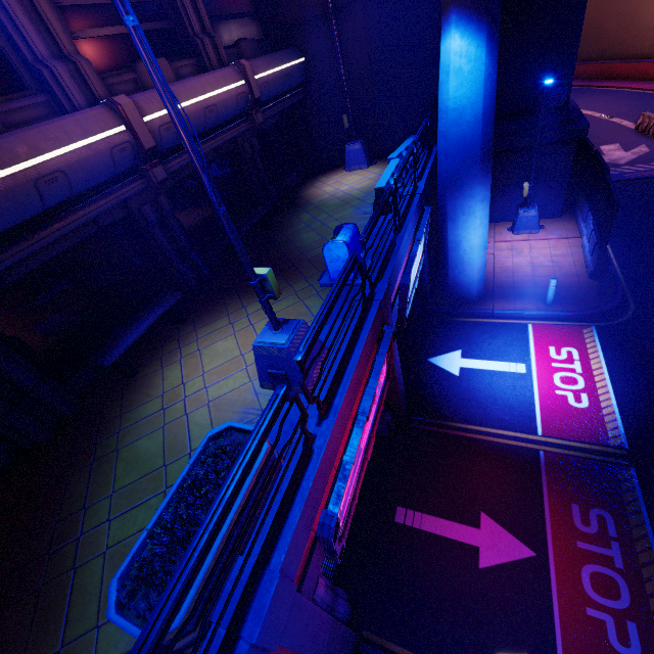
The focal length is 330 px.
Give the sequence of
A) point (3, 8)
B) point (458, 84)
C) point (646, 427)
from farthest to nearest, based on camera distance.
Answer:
point (458, 84) > point (646, 427) > point (3, 8)

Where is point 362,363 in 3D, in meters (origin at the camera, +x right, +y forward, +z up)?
(0.62, 5.78, -0.64)

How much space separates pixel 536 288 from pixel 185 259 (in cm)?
1236

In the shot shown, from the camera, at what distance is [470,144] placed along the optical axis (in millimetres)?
9477

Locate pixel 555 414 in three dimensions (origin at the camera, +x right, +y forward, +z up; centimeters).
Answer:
(619, 887, -237)

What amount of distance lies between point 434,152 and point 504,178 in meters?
4.77

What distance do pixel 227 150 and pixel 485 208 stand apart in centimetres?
870

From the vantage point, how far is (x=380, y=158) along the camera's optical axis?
1484cm

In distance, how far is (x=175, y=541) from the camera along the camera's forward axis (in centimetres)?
356

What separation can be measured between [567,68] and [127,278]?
1693cm

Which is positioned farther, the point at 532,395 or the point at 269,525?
the point at 532,395

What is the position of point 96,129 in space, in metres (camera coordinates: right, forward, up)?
(-4.57, 6.48, 3.92)

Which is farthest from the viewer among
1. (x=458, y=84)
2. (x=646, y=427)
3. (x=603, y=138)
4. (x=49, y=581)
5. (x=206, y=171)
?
(x=603, y=138)

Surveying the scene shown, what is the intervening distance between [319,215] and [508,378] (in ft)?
27.1

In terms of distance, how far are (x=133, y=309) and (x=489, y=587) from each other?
1043cm

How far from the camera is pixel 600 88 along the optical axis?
2873 centimetres

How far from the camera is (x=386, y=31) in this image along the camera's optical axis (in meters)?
12.5

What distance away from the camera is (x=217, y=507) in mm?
2959

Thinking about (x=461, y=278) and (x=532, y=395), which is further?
(x=461, y=278)

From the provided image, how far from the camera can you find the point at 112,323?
8.13m

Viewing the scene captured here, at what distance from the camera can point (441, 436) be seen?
9219 millimetres

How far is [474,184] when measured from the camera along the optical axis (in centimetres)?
985

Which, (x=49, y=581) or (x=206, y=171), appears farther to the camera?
(x=49, y=581)
